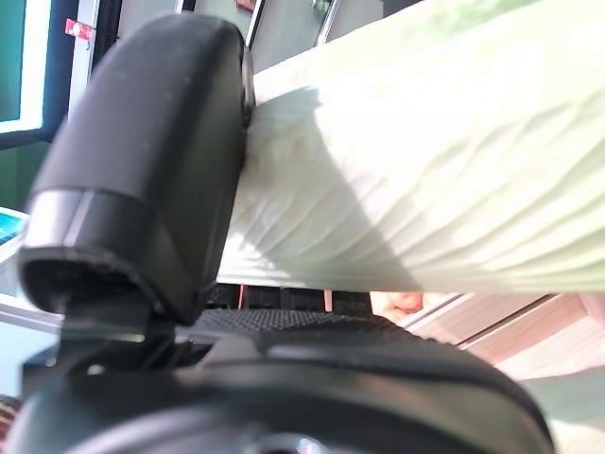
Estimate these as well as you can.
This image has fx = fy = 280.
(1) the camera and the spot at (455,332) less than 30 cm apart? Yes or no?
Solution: No
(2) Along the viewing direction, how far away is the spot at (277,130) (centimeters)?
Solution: 9 cm
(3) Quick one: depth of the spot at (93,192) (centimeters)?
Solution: 5 cm
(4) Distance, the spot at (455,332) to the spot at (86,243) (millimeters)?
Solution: 440 mm
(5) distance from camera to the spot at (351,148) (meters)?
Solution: 0.08 m
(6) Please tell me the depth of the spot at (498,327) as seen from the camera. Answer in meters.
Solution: 0.37 m
